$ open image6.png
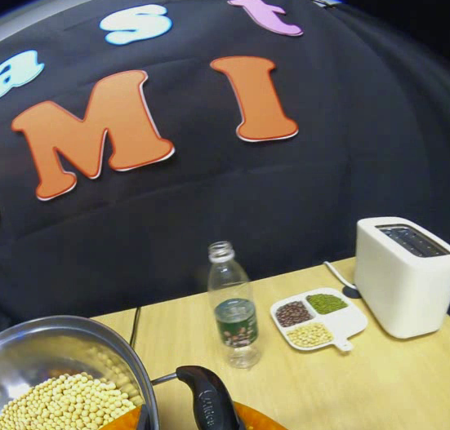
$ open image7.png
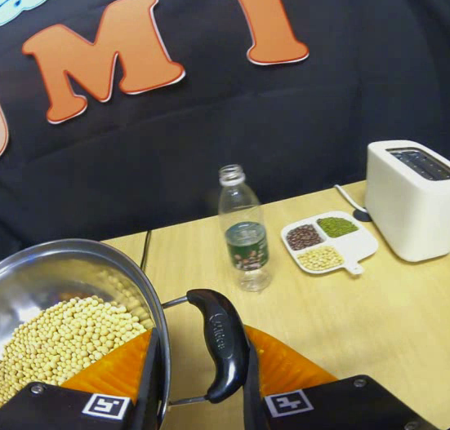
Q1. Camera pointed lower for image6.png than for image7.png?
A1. No

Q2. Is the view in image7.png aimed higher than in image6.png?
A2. No

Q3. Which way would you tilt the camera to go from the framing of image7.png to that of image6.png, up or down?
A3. Up

